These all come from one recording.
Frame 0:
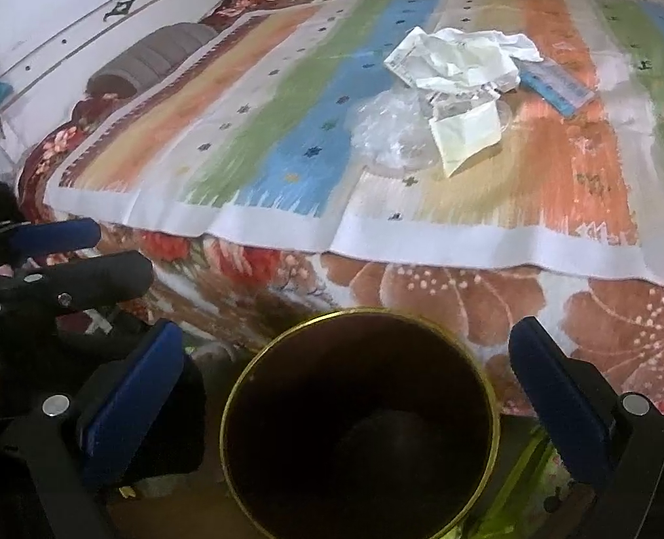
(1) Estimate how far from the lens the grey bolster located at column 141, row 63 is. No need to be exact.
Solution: 36 inches
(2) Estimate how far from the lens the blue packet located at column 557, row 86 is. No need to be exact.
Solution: 17 inches
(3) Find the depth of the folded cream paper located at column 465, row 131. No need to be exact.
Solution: 14 inches
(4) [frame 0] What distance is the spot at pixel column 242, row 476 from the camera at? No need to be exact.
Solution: 13 inches
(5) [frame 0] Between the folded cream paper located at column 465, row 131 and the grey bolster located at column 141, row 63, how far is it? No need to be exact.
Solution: 38 inches
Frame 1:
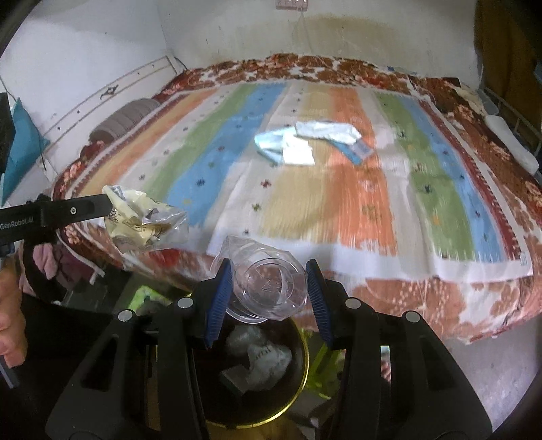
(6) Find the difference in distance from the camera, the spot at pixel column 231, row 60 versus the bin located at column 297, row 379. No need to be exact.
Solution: 35 inches
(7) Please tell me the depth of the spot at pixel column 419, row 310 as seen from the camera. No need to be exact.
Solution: 9 inches
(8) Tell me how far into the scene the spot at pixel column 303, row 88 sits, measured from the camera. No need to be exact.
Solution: 29 inches
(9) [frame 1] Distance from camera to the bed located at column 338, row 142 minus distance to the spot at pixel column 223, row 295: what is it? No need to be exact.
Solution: 13 inches
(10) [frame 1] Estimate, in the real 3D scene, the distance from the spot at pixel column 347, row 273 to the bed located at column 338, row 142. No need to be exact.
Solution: 12 inches
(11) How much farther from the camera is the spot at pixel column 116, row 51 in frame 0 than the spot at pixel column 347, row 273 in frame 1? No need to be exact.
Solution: 30 inches
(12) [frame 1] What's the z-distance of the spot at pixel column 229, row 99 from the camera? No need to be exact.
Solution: 29 inches
